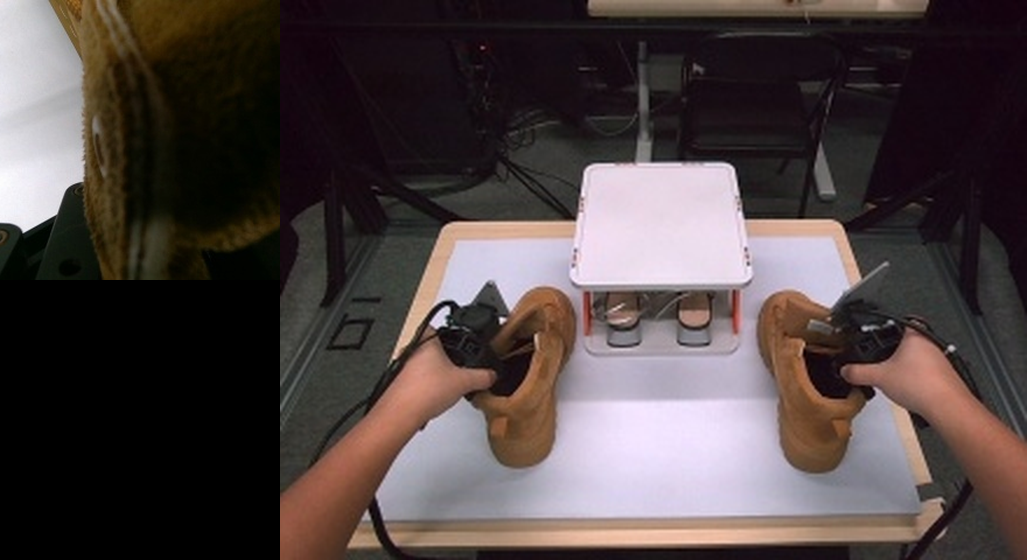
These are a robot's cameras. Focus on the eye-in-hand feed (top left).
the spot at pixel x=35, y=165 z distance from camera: 17.4 cm
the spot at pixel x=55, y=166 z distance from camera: 17.6 cm
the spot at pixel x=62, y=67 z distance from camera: 16.0 cm
